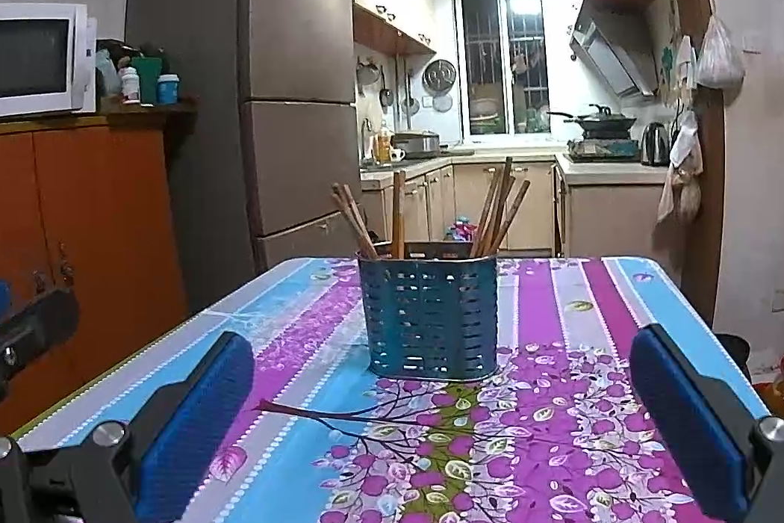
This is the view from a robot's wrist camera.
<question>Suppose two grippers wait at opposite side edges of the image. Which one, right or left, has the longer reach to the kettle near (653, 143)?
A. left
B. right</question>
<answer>A</answer>
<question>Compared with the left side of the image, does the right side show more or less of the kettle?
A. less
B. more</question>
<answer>B</answer>
